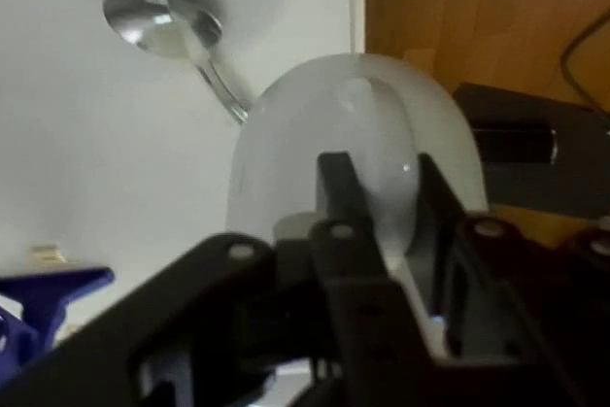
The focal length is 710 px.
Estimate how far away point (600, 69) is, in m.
1.301
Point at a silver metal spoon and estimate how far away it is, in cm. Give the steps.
Pixel: (157, 21)
Edge pixels: (175, 59), (209, 12)
Apparent span = sqrt((209 - 175)**2 + (59 - 12)**2) = 58 px
Physical span ~ 2.5 cm
Depth = focal length * physical span / apparent span = 710 * 2.5 / 58 = 30.6 cm
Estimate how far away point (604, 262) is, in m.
0.116
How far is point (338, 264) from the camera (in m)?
0.116
